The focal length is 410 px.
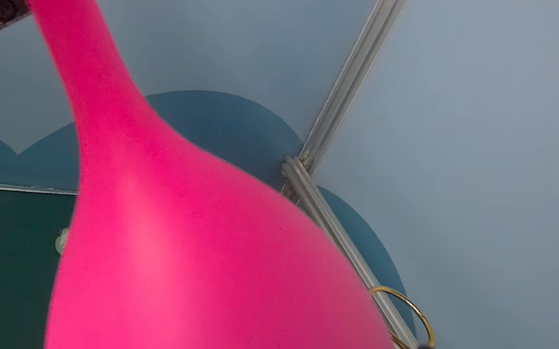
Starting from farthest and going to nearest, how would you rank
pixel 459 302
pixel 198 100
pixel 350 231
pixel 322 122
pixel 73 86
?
pixel 322 122
pixel 350 231
pixel 198 100
pixel 459 302
pixel 73 86

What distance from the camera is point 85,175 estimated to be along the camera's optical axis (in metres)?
0.063

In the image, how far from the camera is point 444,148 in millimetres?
655

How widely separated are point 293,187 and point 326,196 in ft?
0.225

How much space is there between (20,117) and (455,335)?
28.77 inches

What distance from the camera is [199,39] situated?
658 millimetres

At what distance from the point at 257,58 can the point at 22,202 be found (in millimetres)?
457

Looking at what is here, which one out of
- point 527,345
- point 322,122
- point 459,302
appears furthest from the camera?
point 322,122

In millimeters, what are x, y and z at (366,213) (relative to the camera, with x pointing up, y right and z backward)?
(-62, 153, -776)

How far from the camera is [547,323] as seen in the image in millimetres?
535

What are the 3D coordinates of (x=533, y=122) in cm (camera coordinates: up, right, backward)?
(6.4, 31.4, -55.6)

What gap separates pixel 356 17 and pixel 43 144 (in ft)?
1.975

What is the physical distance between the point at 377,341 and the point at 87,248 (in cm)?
5.8

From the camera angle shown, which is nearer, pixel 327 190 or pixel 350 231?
pixel 350 231

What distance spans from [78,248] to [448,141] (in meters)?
0.652

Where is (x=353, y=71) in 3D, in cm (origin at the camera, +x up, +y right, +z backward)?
(19.0, 13.7, -79.9)

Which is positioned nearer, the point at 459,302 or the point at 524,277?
the point at 524,277

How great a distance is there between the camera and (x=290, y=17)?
702mm

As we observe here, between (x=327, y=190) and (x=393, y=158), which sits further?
(x=327, y=190)

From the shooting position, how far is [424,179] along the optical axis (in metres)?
0.679

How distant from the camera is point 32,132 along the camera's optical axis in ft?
2.091

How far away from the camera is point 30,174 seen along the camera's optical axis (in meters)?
0.648

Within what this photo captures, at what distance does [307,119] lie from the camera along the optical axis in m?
0.856
